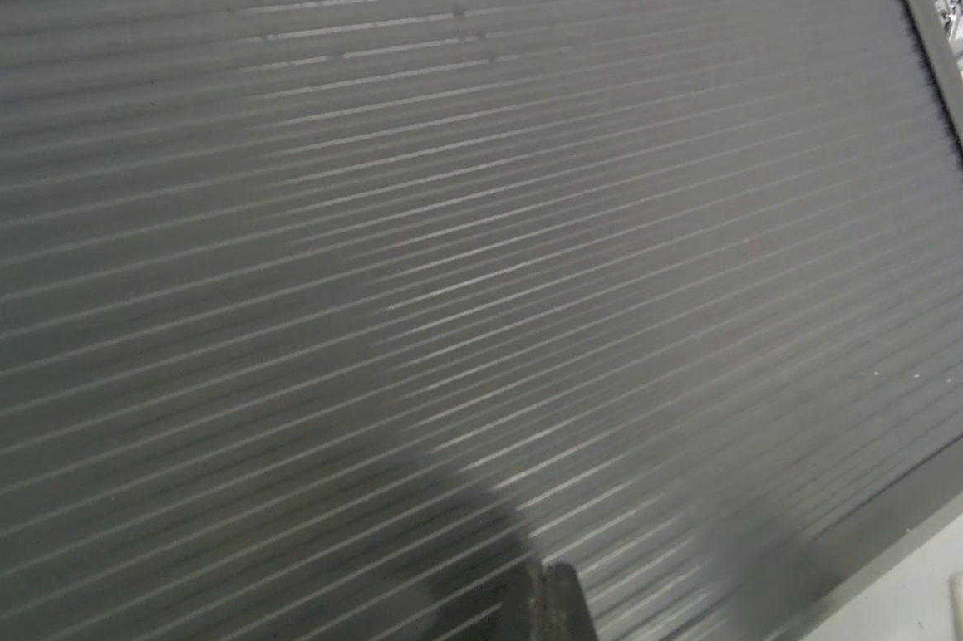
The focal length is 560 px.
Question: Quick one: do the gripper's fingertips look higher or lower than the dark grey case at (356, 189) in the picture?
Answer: Lower

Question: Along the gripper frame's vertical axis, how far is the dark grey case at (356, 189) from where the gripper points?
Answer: Up 2.2 inches

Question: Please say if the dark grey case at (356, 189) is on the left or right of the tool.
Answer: Left

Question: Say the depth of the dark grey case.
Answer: 3.7 inches

